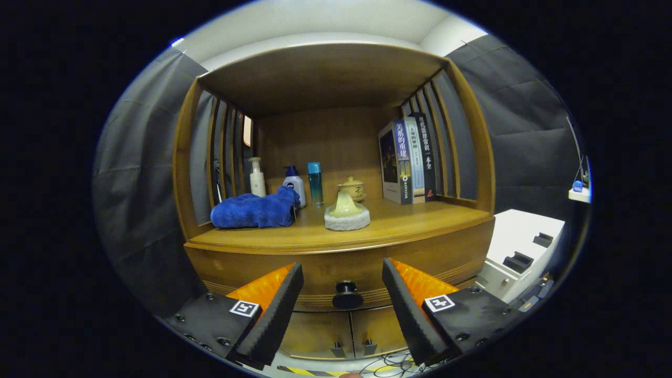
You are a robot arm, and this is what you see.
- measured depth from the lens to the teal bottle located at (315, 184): 0.506 metres
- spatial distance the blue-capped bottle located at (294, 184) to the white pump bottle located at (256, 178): 0.122 metres
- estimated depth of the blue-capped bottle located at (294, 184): 0.503 metres
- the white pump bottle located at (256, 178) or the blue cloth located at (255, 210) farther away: the white pump bottle
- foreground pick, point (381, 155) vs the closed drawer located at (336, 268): the closed drawer located at (336, 268)
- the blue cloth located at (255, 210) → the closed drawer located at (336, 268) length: 0.183 metres
